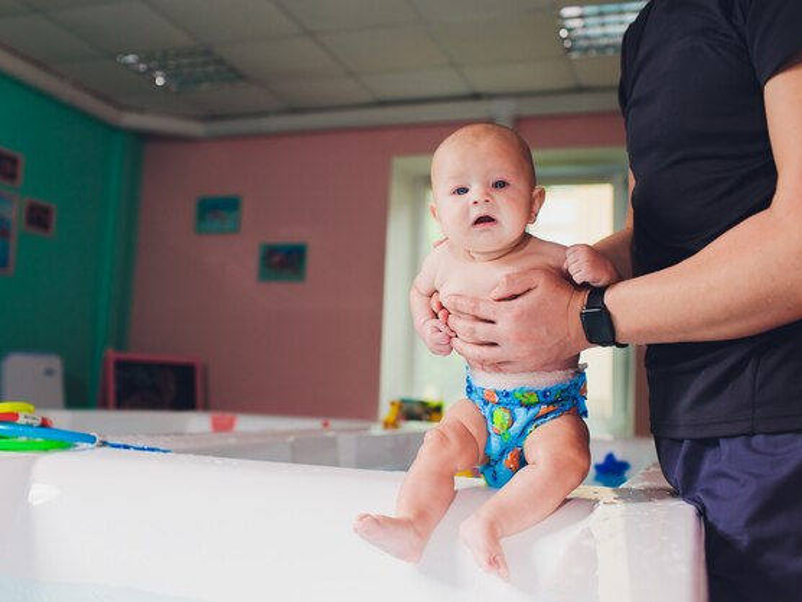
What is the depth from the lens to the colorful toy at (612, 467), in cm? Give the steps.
Opposite edges: (593, 468), (630, 468)
Real span across the line of sight ≈ 11.0 cm
Span in the image = 630 - 593 = 37 px
Focal length ≈ 830 px
Depth = focal length × real span / span in the image = 830 × 11.0 / 37 = 246.8 cm
